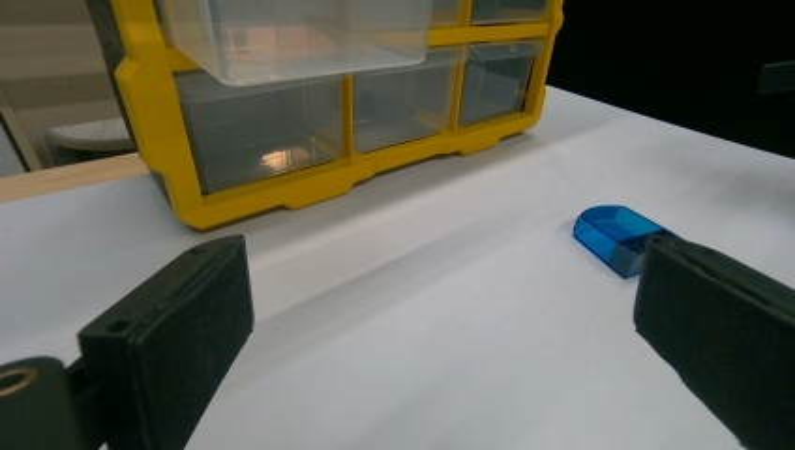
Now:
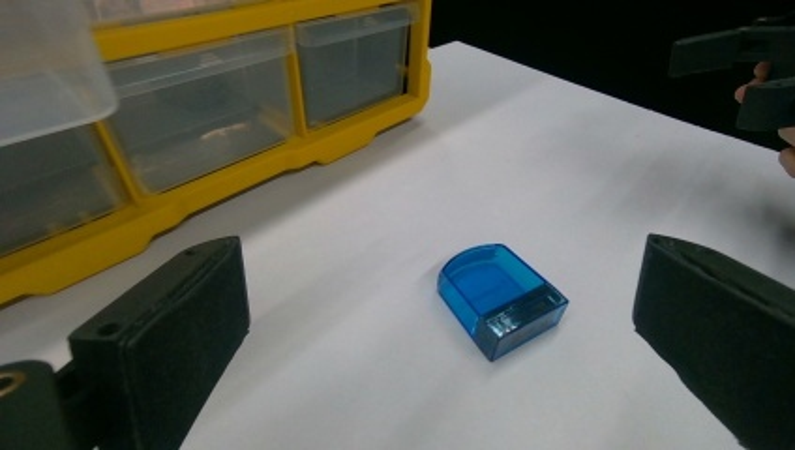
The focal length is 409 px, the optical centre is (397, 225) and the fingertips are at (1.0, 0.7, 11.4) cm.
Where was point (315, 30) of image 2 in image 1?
[480, 50]
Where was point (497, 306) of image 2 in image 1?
[629, 237]
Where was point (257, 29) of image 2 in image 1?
[444, 44]
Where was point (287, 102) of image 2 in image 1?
[447, 102]
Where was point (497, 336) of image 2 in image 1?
[632, 254]
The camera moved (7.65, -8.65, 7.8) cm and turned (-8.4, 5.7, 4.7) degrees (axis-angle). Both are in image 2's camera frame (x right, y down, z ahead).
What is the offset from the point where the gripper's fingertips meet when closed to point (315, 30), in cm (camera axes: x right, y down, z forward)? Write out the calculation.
Match in image 1: (480, 50)
Lens distortion: small
Corrected for the turn = (480, 50) rotated by (8.4, -5.7, -4.7) degrees = (425, -28)
Disparity in x = 425 − 315 = 110 px
Pixels from centre = 425 − 397 = 28 px
Depth = (focal length × move right − pixels from centre × move ahead) ÷ disparity = (409 × 7.65 − 28 × 7.8) ÷ 110 = (3128.85 − 218.4) ÷ 110 = 2910.45 ÷ 110 = 26.5 cm
Right of the camera = (x − centre x) × depth ÷ focal length = (315 − 397) × 26.5 ÷ 409 = -5.3 cm
Down from the camera = (y − centre y) × depth ÷ focal length = (30 − 225) × 26.5 ÷ 409 = -12.6 cm
From the fingertips = (right, down, depth) − fingertips = (-5.3, -12.6, 26.5) − (1.0, 0.7, 11.4) = (-6.3, -13.3, 15.1) cm
Between the fingers? no
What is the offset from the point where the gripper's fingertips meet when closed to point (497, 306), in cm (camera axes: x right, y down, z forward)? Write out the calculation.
Match in image 1: (629, 237)
Lens distortion: small
Corrected for the turn = (629, 237) rotated by (8.4, -5.7, -4.7) degrees = (578, 161)
Disparity in y = 161 − 306 = -145 px
Pixels from centre = 161 − 225 = -64 px
Depth = (focal length × move down − pixels from centre × move ahead) ÷ disparity = (409 × (-8.65) − (-64) × 7.8) ÷ (-145) = (-3537.85 − (-499.2)) ÷ (-145) = -3038.65 ÷ (-145) = 21.0 cm
Right of the camera = (x − centre x) × depth ÷ focal length = (497 − 397) × 21.0 ÷ 409 = 5.1 cm
Down from the camera = (y − centre y) × depth ÷ focal length = (306 − 225) × 21.0 ÷ 409 = 4.2 cm
From the fingertips = (right, down, depth) − fingertips = (5.1, 4.2, 21.0) − (1.0, 0.7, 11.4) = (4.1, 3.5, 9.6) cm
Between the fingers? no
